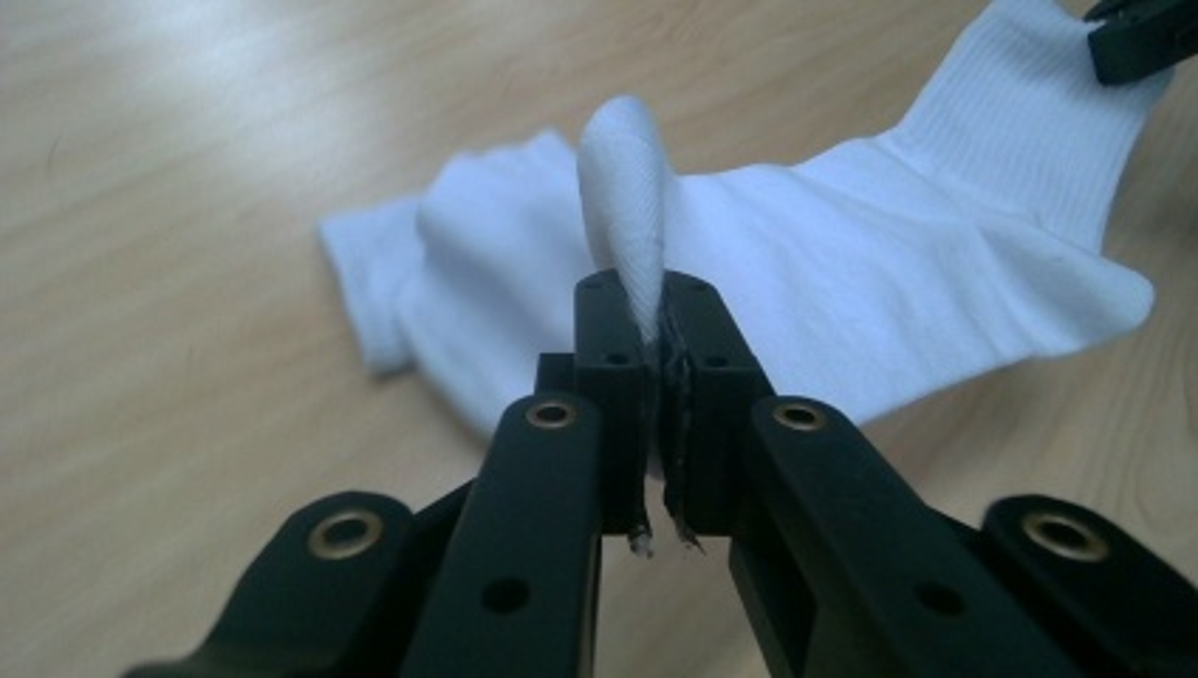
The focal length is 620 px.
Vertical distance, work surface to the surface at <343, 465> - 0 cm
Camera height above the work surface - 18 cm
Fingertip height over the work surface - 8 cm
